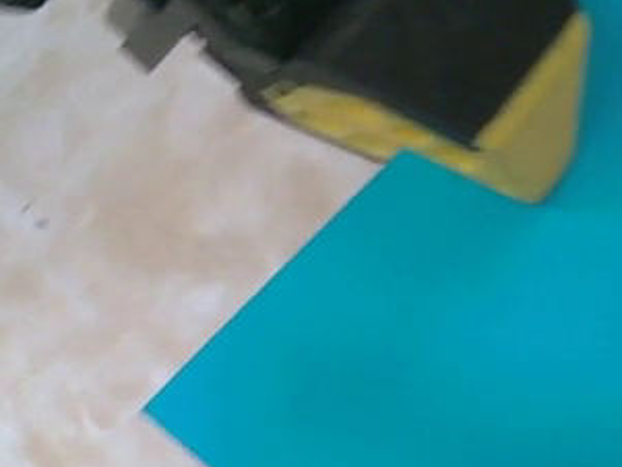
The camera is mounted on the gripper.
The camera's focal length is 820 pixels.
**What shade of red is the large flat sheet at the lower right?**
The sheet isn't red; it is a teal blue.

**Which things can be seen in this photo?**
A teal blue sheet, a pale beige mottled surface, and a blurry black and yellow object at the top are in view.

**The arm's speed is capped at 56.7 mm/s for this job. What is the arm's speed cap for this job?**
The arm's speed cap is 56.7 mm/s.

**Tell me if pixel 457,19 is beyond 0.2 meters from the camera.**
No.

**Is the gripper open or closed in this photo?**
It can't be told from this photo, because no pair of jaws is clearly visible.

